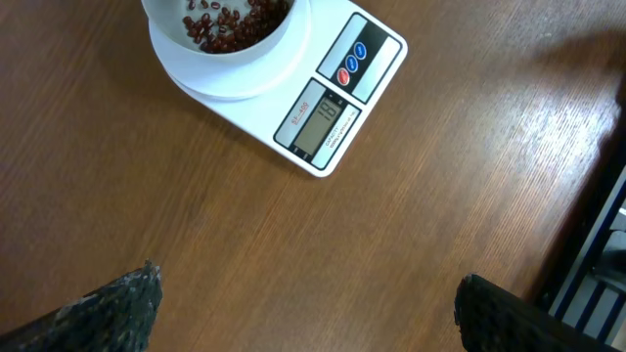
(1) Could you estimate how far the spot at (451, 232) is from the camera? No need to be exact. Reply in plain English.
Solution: 301 mm or so.
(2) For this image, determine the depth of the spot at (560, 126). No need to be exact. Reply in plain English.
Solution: The spot at (560, 126) sits about 304 mm away.
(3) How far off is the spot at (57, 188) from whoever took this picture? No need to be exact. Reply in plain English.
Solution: 312 mm.
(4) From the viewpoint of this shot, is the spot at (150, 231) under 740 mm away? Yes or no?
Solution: yes
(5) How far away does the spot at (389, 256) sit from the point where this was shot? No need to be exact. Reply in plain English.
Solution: I'd say 301 mm.
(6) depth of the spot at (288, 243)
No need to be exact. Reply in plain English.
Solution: Approximately 304 mm.
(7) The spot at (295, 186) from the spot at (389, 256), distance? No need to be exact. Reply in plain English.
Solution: My estimate is 112 mm.
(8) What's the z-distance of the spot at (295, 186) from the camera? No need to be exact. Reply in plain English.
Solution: That's 307 mm.
